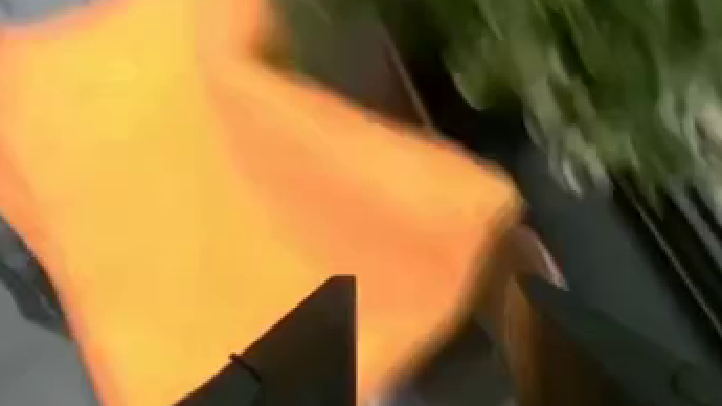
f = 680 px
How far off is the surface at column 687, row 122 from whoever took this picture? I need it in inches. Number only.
6.1
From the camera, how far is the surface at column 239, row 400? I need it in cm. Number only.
6.5
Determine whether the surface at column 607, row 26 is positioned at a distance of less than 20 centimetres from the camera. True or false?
True.
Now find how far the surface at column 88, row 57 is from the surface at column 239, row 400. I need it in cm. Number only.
22.2
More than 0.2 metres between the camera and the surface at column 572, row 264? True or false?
True.
